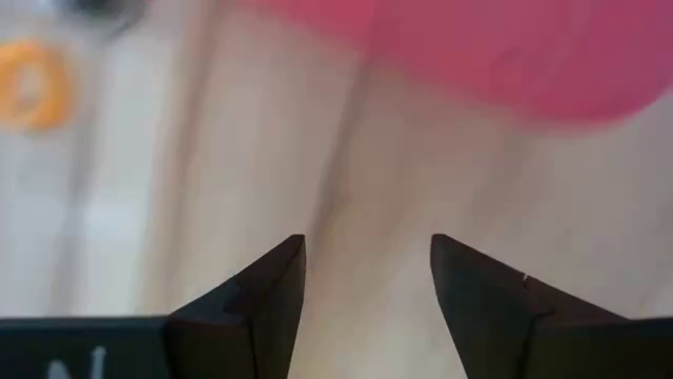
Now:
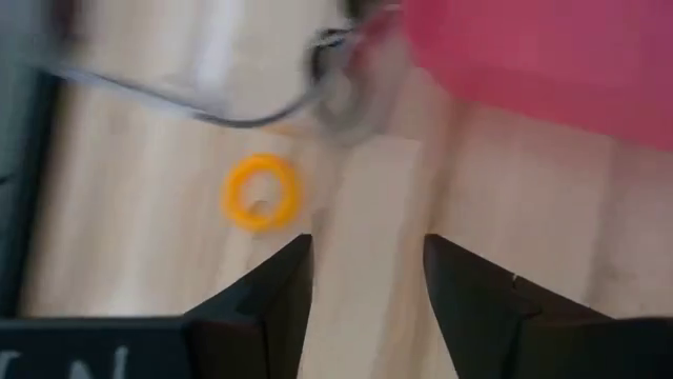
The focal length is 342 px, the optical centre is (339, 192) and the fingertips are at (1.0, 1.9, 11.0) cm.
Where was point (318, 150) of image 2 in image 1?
[83, 41]
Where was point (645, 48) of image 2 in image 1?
out of view
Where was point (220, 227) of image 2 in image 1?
out of view
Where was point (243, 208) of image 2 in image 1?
[14, 103]
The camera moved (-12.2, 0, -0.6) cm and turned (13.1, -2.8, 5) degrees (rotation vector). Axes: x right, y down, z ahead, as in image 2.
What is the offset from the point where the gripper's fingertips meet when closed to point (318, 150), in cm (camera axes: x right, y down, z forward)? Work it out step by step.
Match in image 1: (83, 41)
Lens distortion: small
Without the rotation = (83, 41) rotated by (-13.1, 2.8, -5) degrees = (115, 150)
Disparity in x = 115 - 318 = -203 px
Pixels from centre = 115 - 339 = -224 px
Depth = (focal length * move right - pixels from centre * move ahead) / disparity = (342 * (-12.2) - (-224) * (-0.6)) / (-203) = (-4172.4 - 134.4) / (-203) = -4306.8 / (-203) = 21.2 cm
Right of the camera = (x - centre x) * depth / focal length = (318 - 339) * 21.2 / 342 = -1.3 cm
Down from the camera = (y - centre y) * depth / focal length = (150 - 192) * 21.2 / 342 = -2.6 cm
Offset = (right, down, depth) - fingertips = (-1.3, -2.6, 21.2) - (1.0, 1.9, 11.0) = (-2.3, -4.5, 10.2) cm
Would the fingertips close on that exact spot? no
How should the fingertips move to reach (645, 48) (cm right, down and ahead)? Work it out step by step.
Match in image 1: out of view, so can't triangulate
Estimated depth ≈ 16.2 cm
Right of the camera ≈ 14.7 cm
Down from the camera ≈ -6.9 cm
Offset = (right, down, depth) - fingertips = (14.7, -6.9, 16.2) - (1.0, 1.9, 11.0) = (13.7, -8.8, 5.2) cm
Would the fingertips close on that exact spot? no
